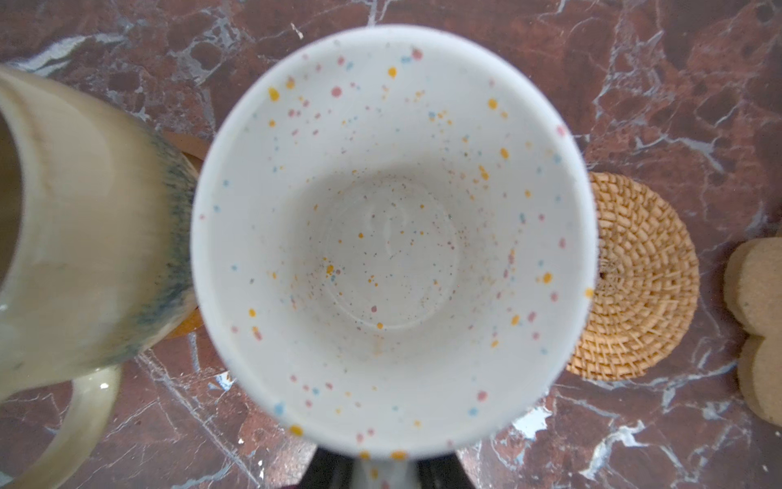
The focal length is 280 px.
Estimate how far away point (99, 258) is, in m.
0.079
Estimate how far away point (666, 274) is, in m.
0.152
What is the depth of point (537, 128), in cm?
6.3
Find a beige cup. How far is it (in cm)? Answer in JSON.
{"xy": [96, 184], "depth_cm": 7.9}
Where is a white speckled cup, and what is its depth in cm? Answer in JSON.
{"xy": [395, 230], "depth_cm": 14.0}
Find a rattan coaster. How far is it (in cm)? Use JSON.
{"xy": [644, 302], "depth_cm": 15.2}
